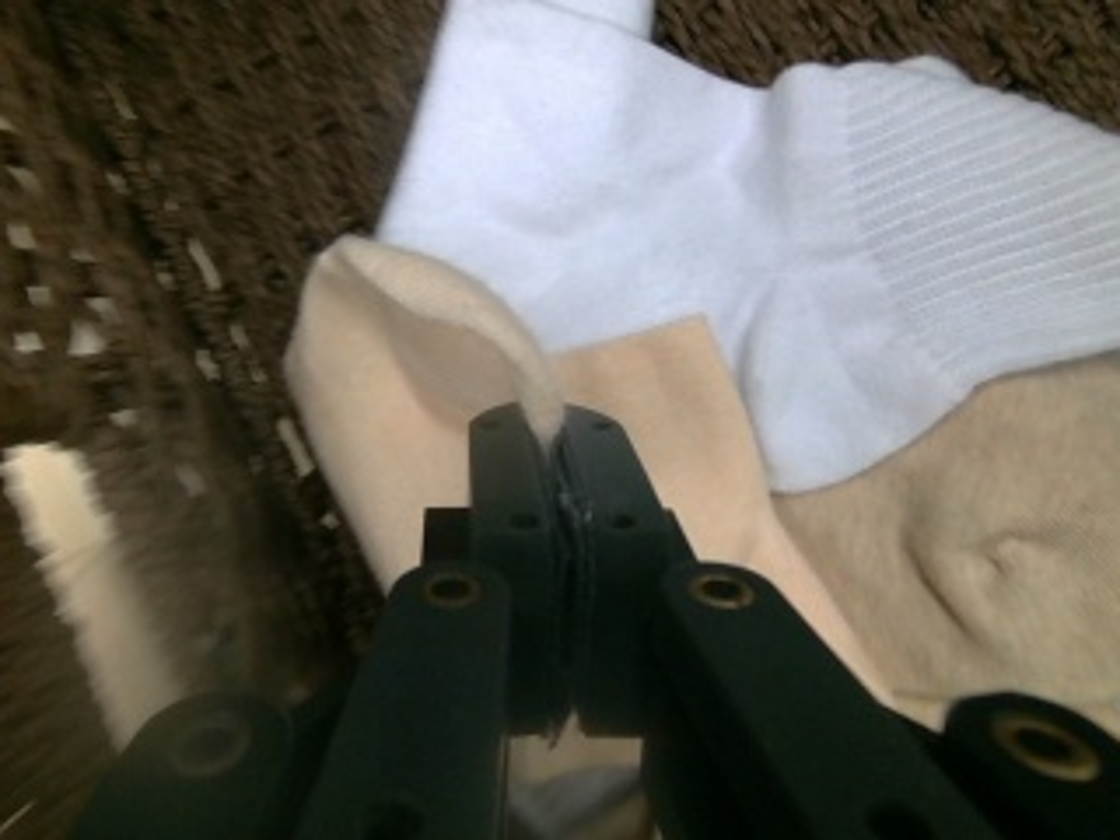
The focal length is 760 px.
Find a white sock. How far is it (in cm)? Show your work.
Pixel: (918, 239)
Edges: (770, 479), (834, 71)
Size in pixels = sqrt((834 - 770)^2 + (479 - 71)^2) = 413 px
Actual size: about 8.3 cm
Depth = focal length * actual size / size in pixels = 760 * 8.3 / 413 = 15.3 cm
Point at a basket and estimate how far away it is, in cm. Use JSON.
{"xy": [47, 183], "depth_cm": 14.7}
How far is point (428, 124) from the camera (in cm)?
17.3
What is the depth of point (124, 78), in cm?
20.1
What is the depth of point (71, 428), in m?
0.125
